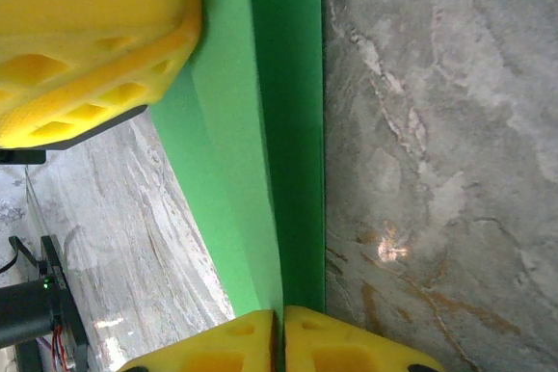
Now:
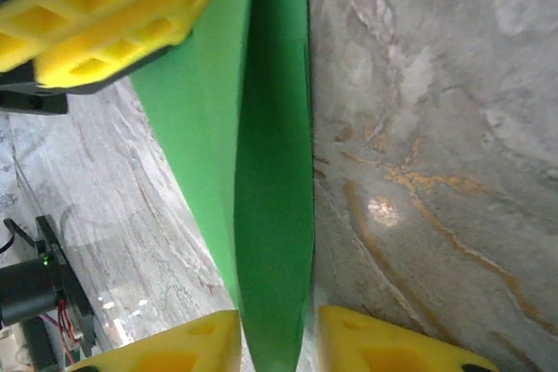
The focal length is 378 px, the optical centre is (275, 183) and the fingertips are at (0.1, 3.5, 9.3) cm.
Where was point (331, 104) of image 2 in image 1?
[353, 204]
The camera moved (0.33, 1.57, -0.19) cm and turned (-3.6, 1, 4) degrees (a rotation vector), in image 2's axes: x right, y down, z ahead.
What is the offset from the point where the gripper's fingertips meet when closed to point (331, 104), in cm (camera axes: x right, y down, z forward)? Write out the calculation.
In image 1: (353, 204)
Lens distortion: small
With the camera's turn undone = (353, 204) rotated by (3.6, -1, -4) degrees = (347, 175)
Parallax in y = 175 - 104 = 71 px
Pixels from centre = 175 - 183 = -8 px
Depth = (focal length * move down - pixels from centre * move ahead) / parallax = (378 * 1.57 - (-8) * (-0.19)) / 71 = (593.46 - 1.52) / 71 = 591.94 / 71 = 8.3 cm
Right of the camera = (x - centre x) * depth / focal length = (331 - 275) * 8.3 / 378 = 1.2 cm
Down from the camera = (y - centre y) * depth / focal length = (104 - 183) * 8.3 / 378 = -1.7 cm
Offset = (right, down, depth) - fingertips = (1.2, -1.7, 8.3) - (0.1, 3.5, 9.3) = (1.1, -5.2, -1.0) cm
Between the fingers? no
